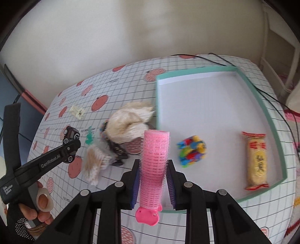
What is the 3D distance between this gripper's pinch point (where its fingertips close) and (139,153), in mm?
98

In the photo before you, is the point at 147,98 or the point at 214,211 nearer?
the point at 214,211

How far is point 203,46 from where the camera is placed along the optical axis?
34.2 centimetres

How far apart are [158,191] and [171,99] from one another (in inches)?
8.17

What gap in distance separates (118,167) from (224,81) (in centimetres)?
33.4

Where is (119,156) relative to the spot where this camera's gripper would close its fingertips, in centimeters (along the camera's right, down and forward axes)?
(-6.3, 1.3, 8.1)

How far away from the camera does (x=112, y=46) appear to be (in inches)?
15.41

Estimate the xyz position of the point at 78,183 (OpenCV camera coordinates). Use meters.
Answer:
(-0.197, 0.141, 0.242)

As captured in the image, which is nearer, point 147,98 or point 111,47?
point 147,98

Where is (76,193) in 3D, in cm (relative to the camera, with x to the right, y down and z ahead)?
(-20.6, 17.0, 23.0)

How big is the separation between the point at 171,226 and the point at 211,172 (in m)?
0.12

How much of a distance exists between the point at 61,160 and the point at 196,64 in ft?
1.46

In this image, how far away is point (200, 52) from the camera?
37.5 centimetres

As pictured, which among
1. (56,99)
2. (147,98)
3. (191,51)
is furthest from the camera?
(56,99)

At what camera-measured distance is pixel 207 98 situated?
0.23m

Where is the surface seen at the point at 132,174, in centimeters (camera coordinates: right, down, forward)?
(-1.6, 3.6, 9.1)

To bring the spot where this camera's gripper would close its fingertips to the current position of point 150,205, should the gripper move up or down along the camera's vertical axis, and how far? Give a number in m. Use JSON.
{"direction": "down", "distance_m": 0.038}

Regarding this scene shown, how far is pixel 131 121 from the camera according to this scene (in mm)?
209

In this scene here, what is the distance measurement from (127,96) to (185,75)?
182 millimetres

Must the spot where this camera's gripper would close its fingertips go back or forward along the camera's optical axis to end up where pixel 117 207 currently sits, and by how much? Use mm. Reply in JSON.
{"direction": "back", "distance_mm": 72}

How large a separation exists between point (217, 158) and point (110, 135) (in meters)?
0.19

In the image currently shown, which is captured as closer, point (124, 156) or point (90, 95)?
point (124, 156)

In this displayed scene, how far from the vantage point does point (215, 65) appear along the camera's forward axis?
0.29 metres

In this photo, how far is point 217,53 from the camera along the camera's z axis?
0.35m

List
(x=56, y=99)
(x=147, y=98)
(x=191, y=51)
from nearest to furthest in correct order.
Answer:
(x=147, y=98) < (x=191, y=51) < (x=56, y=99)

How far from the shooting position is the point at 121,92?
1.154ft

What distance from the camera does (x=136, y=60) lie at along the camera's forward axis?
0.45 m
